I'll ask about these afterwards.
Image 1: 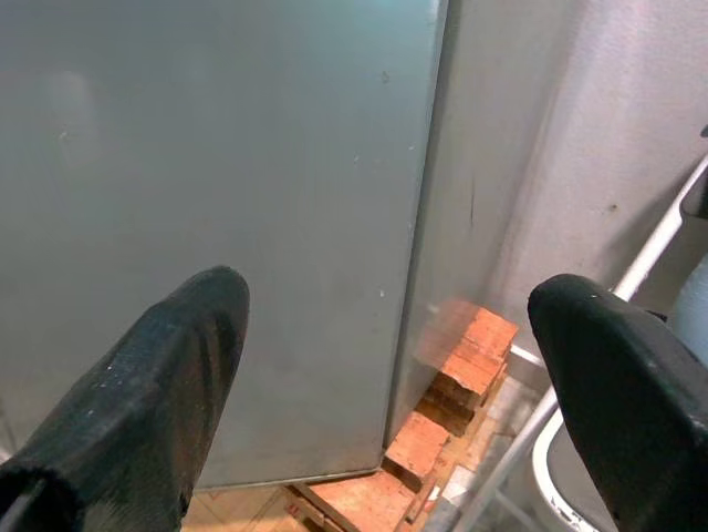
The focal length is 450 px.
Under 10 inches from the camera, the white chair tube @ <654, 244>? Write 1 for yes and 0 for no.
0
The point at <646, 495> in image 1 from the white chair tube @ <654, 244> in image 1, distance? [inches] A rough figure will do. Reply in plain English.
About 22 inches.
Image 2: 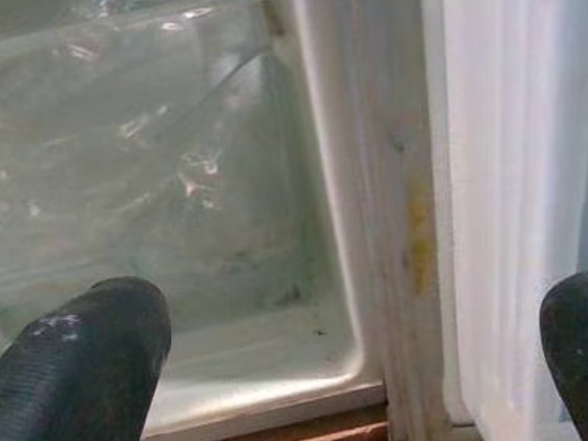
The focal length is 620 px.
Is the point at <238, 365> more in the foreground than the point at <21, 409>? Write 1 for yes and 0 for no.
0
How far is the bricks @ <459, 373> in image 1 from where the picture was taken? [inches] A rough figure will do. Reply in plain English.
Roughly 31 inches from the viewpoint.
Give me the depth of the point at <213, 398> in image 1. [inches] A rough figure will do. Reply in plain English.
It's roughly 3 inches from the lens.
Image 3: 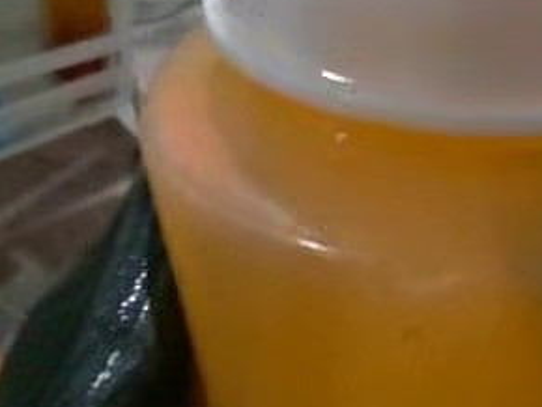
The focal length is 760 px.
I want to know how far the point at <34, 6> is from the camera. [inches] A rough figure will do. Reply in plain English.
I'd say 37 inches.
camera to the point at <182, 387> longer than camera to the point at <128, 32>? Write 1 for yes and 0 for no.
0
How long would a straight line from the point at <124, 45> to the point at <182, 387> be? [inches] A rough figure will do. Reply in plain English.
Roughly 39 inches.
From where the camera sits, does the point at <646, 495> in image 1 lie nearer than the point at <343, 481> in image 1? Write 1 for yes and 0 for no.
1
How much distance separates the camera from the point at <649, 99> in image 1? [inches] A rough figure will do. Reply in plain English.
Around 24 inches.
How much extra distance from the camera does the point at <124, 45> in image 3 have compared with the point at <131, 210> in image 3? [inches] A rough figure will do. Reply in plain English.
It's 37 inches farther away.
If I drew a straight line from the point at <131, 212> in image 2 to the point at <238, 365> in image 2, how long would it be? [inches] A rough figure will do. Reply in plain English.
About 5 inches apart.
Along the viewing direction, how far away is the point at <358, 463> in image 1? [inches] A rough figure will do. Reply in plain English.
About 24 inches.
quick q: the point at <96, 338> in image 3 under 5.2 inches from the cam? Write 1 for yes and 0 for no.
1
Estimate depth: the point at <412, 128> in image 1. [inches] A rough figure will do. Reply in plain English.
I'd estimate 12 inches.
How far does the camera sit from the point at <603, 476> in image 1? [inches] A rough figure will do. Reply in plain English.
About 3 inches from the camera.
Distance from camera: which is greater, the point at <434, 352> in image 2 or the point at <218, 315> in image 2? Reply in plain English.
That would be the point at <218, 315> in image 2.
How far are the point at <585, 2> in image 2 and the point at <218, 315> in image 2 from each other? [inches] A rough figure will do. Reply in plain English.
Just about 14 inches.
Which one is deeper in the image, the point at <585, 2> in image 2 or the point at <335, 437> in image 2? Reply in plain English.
The point at <335, 437> in image 2, by depth.
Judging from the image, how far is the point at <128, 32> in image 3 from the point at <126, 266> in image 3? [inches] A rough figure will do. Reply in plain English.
About 39 inches apart.
